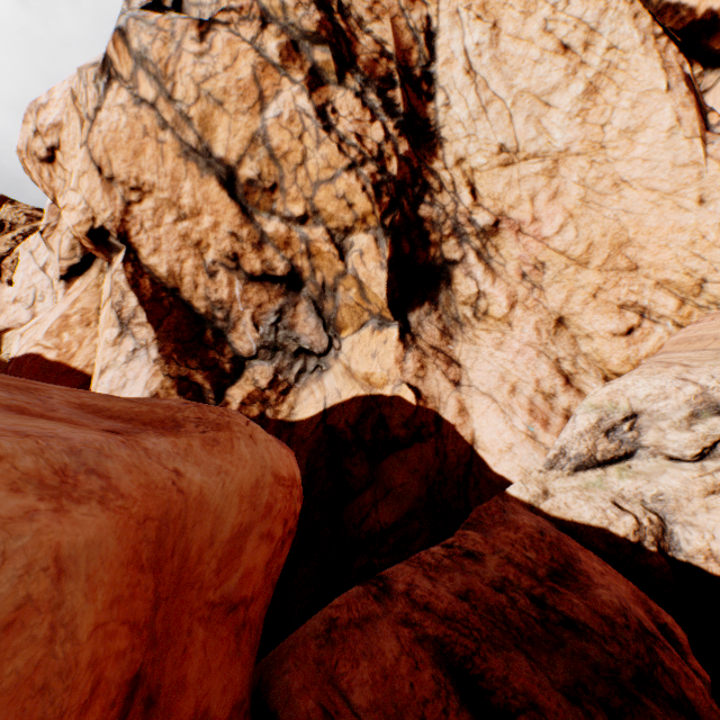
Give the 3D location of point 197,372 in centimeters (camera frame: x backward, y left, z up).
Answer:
(-1480, 668, -53)

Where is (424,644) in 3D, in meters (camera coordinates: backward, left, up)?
(-5.62, -1.01, -4.44)

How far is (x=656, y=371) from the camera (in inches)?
355

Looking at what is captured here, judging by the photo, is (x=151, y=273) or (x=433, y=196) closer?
(x=433, y=196)

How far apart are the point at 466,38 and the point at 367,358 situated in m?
13.5

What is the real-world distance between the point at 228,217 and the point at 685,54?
19945 mm

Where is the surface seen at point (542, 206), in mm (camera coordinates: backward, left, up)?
(-13547, -6879, 5779)

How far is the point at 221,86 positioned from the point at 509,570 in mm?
16874

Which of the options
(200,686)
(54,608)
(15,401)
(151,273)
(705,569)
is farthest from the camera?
(151,273)

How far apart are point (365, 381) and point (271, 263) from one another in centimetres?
623

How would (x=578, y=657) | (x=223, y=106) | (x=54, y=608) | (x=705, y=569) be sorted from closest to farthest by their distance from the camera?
(x=54, y=608), (x=578, y=657), (x=705, y=569), (x=223, y=106)

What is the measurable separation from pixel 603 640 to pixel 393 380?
8.48 meters

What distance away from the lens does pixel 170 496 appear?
3.57 metres

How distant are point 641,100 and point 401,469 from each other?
1616cm

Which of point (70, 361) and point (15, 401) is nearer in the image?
point (15, 401)

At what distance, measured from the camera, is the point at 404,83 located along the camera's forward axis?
14.3 metres

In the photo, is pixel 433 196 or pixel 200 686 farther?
pixel 433 196

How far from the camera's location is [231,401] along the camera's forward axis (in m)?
14.6

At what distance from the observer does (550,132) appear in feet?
46.7

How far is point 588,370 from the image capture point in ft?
40.0

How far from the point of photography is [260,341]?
53.6 feet

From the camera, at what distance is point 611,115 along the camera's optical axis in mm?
13711

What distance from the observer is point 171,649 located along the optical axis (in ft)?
11.6
